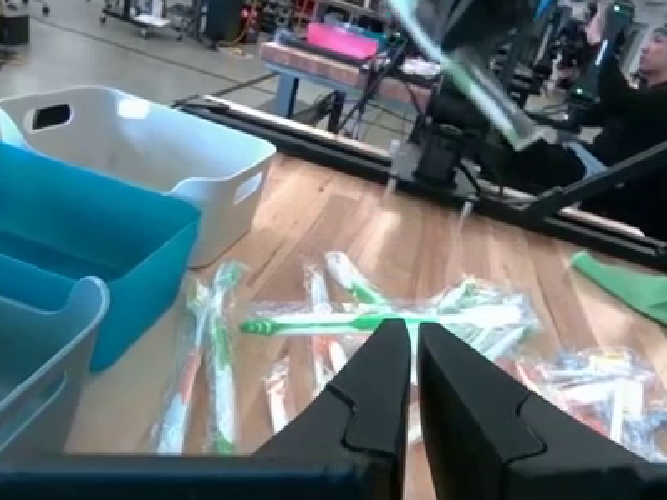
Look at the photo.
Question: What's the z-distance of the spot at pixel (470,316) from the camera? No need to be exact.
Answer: Looks like 479 millimeters.

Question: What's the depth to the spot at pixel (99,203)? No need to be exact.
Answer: Roughly 412 millimeters from the viewpoint.

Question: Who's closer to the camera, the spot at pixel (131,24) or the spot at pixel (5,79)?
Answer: The nearer one is the spot at pixel (5,79).

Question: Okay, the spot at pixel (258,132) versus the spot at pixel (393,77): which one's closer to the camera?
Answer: The spot at pixel (258,132), it seems.

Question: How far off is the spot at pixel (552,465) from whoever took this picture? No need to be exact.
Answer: About 54 millimeters.

